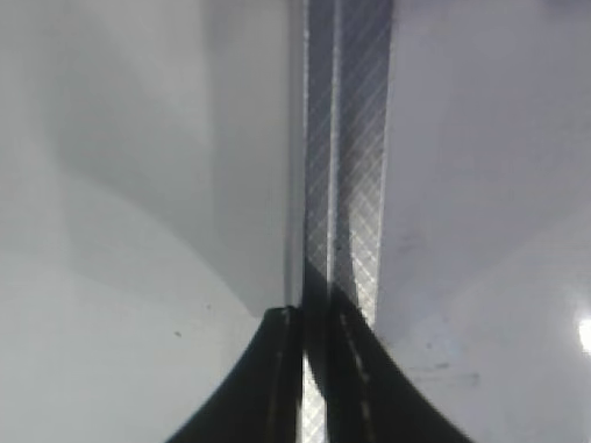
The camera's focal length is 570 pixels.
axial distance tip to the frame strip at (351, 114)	9 mm
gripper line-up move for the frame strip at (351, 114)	right by 7 mm, then up by 52 mm
